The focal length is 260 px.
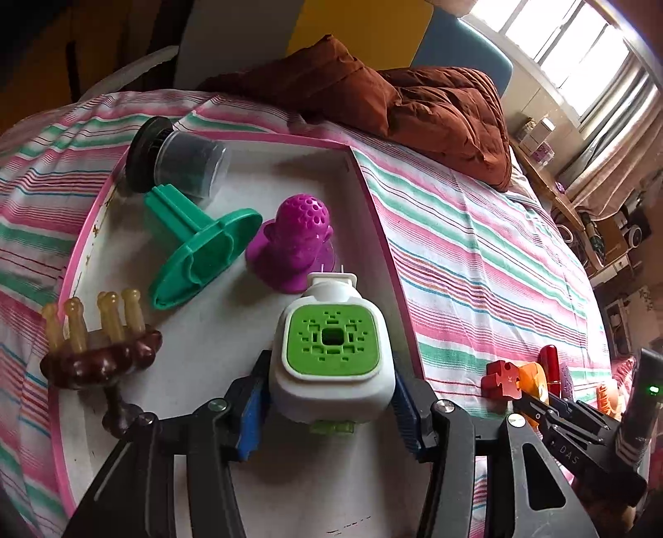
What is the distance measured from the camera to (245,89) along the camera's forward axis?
23.0 centimetres

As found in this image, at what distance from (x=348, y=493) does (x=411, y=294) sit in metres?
0.14

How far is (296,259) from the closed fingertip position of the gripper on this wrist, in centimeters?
5.5

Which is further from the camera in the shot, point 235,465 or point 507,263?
point 507,263

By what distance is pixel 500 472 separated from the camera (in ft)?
0.16

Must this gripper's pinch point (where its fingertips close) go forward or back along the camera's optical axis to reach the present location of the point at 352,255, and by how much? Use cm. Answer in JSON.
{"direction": "forward", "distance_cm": 4.0}

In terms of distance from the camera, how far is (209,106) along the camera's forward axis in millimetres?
214

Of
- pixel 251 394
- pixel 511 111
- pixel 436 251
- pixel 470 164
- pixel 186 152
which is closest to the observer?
pixel 251 394

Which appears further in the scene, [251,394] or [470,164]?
[470,164]

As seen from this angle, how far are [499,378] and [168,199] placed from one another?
25.7 centimetres

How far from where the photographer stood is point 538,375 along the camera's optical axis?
0.553 feet

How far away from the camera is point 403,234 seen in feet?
0.68

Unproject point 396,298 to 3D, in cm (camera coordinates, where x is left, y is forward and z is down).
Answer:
(-3.7, 13.8, 0.5)

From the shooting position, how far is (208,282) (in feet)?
0.44

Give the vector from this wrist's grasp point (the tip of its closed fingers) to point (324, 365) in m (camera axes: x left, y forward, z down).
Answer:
(0.002, -0.044, -0.008)

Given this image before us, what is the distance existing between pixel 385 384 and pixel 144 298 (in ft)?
0.44

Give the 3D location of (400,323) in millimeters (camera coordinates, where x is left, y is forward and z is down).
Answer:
(-38, 134, 19)

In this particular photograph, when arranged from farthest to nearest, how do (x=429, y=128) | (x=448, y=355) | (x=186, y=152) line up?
(x=429, y=128) → (x=448, y=355) → (x=186, y=152)

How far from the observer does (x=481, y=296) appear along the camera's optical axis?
0.700 ft

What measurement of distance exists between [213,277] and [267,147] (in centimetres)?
11.7

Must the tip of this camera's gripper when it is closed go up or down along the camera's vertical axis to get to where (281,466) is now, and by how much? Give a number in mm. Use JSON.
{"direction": "down", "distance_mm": 53}

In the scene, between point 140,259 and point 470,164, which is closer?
point 140,259

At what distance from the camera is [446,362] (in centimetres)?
16.5

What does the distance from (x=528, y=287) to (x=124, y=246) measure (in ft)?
1.41

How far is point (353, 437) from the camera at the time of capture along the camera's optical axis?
120 mm

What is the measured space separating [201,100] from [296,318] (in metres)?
0.31

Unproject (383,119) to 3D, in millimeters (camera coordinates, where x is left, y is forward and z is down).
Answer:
(-65, 251, -205)
